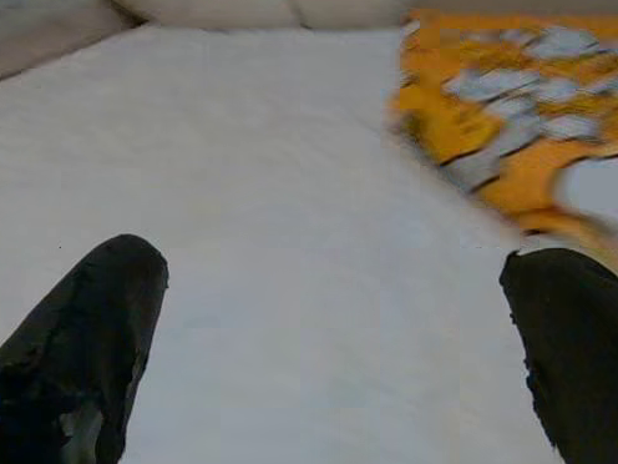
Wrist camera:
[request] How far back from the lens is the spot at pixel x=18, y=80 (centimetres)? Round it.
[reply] Along the camera's viewing axis, the spot at pixel x=18, y=80 is 92 centimetres out.
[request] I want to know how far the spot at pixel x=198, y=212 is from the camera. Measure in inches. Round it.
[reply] Along the camera's viewing axis, the spot at pixel x=198, y=212 is 21 inches out.
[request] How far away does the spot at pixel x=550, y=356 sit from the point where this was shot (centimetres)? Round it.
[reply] In this image, the depth of the spot at pixel x=550, y=356 is roughly 9 centimetres.
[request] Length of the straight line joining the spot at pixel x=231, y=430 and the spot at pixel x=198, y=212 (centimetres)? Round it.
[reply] The distance separating the spot at pixel x=231, y=430 and the spot at pixel x=198, y=212 is roughly 26 centimetres.
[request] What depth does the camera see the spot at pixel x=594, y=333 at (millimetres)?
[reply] The depth of the spot at pixel x=594, y=333 is 76 millimetres.
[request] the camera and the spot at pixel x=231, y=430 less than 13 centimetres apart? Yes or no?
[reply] no
